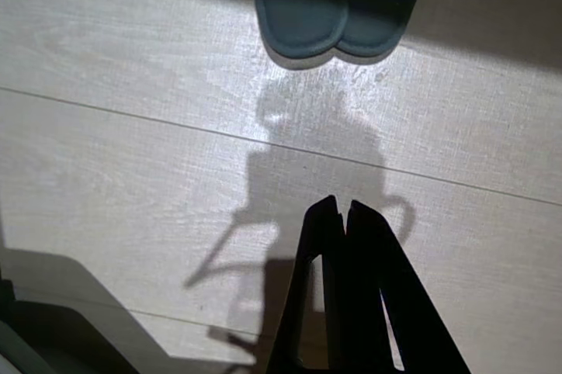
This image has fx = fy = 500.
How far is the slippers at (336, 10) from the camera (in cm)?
44.3
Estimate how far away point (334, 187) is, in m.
0.495
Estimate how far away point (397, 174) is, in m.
0.493
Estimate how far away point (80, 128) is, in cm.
48.2
